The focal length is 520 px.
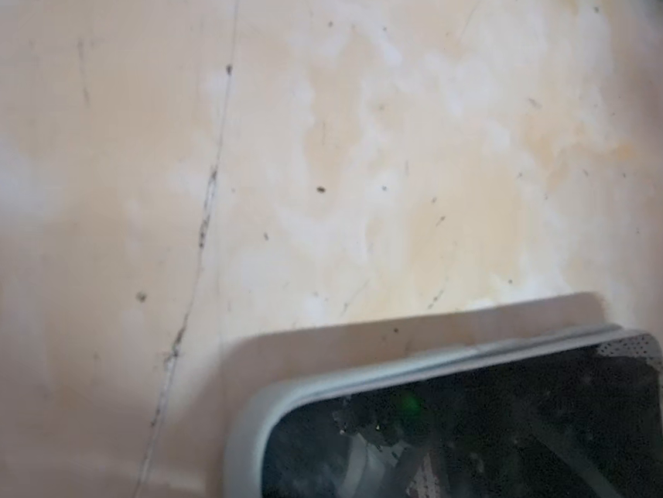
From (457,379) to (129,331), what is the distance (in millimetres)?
74

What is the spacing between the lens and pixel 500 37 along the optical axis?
16.5cm

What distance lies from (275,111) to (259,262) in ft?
0.099

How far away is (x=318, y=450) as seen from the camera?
98 mm

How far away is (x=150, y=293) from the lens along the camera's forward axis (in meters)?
0.091

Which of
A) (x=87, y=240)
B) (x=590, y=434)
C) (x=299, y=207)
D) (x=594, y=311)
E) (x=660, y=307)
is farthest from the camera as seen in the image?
(x=660, y=307)

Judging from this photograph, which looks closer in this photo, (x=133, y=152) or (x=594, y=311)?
(x=133, y=152)

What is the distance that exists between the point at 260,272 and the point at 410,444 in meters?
0.047

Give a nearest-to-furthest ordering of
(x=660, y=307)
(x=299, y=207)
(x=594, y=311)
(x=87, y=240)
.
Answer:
(x=87, y=240), (x=299, y=207), (x=594, y=311), (x=660, y=307)

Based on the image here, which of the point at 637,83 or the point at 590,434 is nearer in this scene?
the point at 590,434

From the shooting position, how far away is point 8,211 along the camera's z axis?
0.078 m

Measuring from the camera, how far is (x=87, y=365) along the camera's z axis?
8.4cm

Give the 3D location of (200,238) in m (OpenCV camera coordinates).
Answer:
(-0.025, -0.002, 0.098)

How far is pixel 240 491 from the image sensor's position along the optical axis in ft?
0.299

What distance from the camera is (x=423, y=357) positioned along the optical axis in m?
0.126

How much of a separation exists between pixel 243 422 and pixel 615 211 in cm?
16.1

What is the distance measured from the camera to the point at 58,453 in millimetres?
80

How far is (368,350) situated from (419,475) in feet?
0.090

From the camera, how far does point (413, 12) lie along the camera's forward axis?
0.463 ft

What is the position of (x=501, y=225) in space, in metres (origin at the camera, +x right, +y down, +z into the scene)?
(0.048, -0.006, 0.157)

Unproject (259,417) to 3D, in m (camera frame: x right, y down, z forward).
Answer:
(-0.014, 0.029, 0.094)

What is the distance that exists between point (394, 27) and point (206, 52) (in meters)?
0.055

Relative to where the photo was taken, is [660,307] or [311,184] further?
[660,307]
